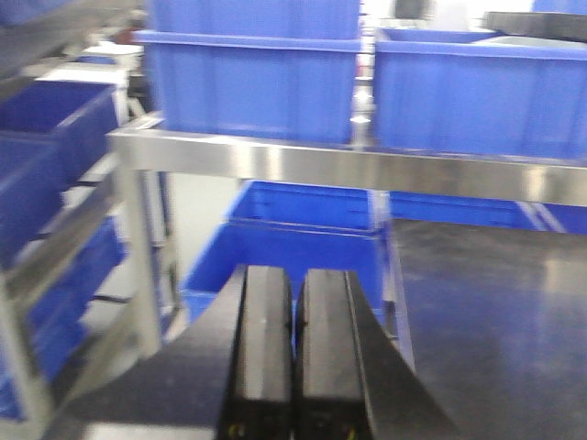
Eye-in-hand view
The distance from the camera to the spot at column 97, row 243 minus the distance to the steel shelf rail at pixel column 348, row 165 comes out to 69.9 centimetres.
The camera is separated from the spot at column 187, row 357 by 7.7 centimetres.
The camera sees the spot at column 15, row 230 at a depth of 96.3 centimetres.
The Euclidean distance from the steel shelf rail at pixel column 348, row 165 to the spot at column 15, row 230 measures 72.7 centimetres.
Seen from the camera, the spot at column 286, row 423 lies at a depth of 7.8 centimetres.
The camera sees the spot at column 519, row 382 at a depth of 40.6 centimetres.
